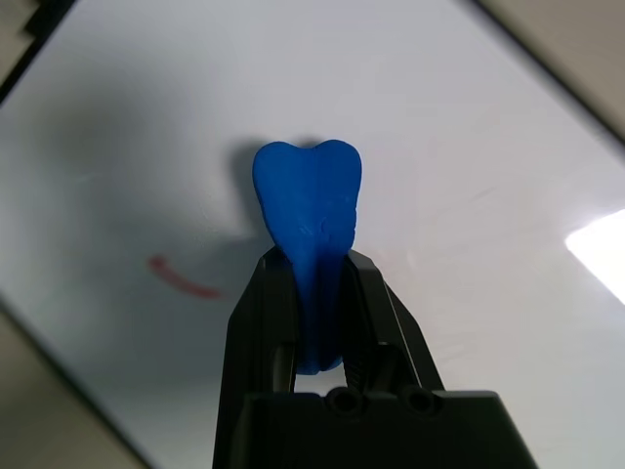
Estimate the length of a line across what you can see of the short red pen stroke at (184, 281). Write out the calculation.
Physical span ≈ 3.0 cm
Opposite edges: (148, 259), (211, 298)
Span in pixels = √((211 - 148)² + (298 - 259)²) = 74 px
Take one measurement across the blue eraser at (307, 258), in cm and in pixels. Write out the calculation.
Physical span ≈ 6.9 cm
Opposite edges: (307, 149), (307, 373)
Span in pixels = 373 - 149 = 224 px
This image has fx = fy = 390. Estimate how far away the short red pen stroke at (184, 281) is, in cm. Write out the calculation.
Distance = focal length × physical span / span in pixels = 390 × 3.0 / 74 = 15.8 cm
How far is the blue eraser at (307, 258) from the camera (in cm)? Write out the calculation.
Distance = focal length × physical span / span in pixels = 390 × 6.9 / 224 = 12.0 cm
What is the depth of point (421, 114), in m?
0.141
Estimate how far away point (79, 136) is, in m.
0.152
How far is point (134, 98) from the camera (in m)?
0.148
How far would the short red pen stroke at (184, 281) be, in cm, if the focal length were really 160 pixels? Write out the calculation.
Distance = focal length × physical span / span in pixels = 160 × 3.0 / 74 = 6.5 cm
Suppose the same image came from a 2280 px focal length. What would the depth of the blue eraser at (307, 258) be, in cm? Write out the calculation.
Distance = focal length × physical span / span in pixels = 2280 × 6.9 / 224 = 70.2 cm
